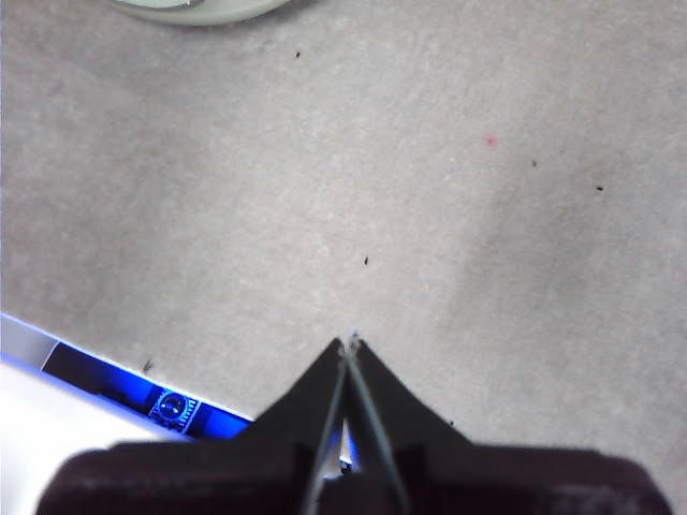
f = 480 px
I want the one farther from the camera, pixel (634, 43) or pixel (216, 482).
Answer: Pixel (634, 43)
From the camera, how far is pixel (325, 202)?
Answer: 35.3 cm
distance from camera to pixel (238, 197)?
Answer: 34.9 cm
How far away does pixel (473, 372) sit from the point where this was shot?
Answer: 34.0 cm
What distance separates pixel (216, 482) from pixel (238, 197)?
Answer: 31.1 cm
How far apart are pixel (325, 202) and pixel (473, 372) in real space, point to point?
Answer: 16.1 cm
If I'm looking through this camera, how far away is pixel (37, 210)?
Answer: 33.5 cm
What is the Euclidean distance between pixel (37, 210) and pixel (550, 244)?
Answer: 36.5 cm
